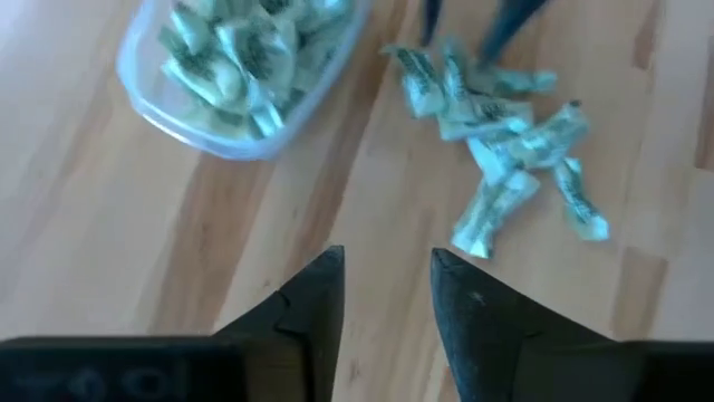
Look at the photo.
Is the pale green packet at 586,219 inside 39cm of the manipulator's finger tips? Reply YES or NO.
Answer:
YES
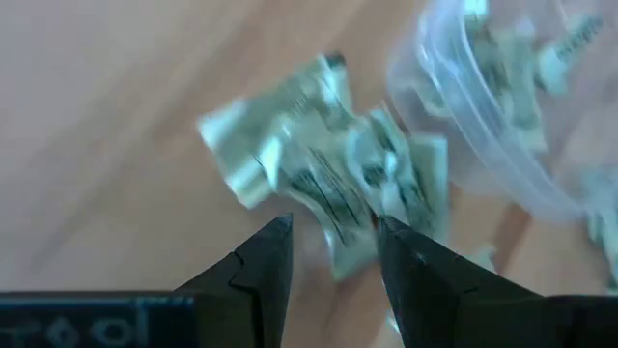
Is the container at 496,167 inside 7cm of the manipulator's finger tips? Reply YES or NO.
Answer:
NO
